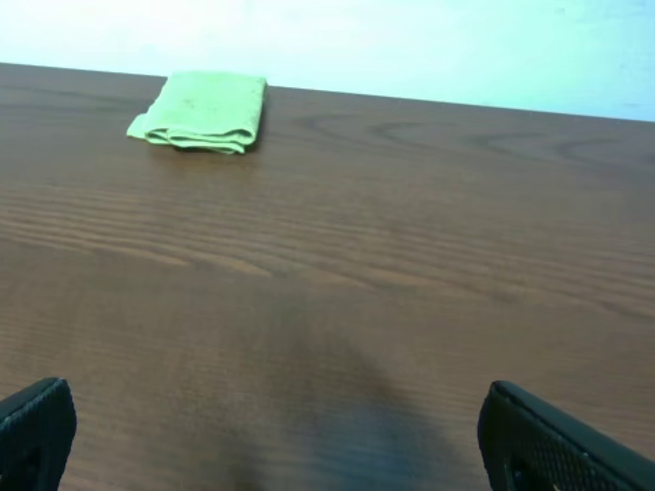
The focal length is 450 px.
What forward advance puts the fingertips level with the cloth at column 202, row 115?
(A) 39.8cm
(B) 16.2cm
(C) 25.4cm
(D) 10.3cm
A
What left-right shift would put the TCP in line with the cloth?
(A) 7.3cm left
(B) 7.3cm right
A
